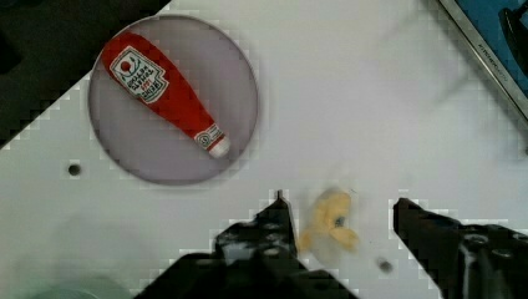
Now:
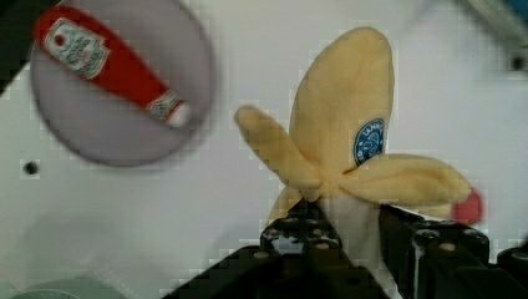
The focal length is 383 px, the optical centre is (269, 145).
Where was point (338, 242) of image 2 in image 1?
on the gripper
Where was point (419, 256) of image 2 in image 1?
on the gripper
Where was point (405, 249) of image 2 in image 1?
on the gripper
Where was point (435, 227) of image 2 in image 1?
on the gripper
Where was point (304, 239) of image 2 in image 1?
on the gripper
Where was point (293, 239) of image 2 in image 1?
on the gripper
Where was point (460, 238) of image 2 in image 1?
on the gripper
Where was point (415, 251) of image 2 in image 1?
on the gripper
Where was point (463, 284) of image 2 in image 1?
on the gripper
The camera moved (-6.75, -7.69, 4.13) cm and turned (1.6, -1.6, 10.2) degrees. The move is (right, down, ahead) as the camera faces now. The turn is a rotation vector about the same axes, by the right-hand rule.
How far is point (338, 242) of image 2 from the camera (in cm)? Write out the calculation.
Match in image 1: it moves with the camera, so can't triangulate
Depth ≈ 12.0 cm
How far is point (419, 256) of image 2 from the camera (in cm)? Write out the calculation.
Match in image 1: it moves with the camera, so can't triangulate
Depth ≈ 12.3 cm
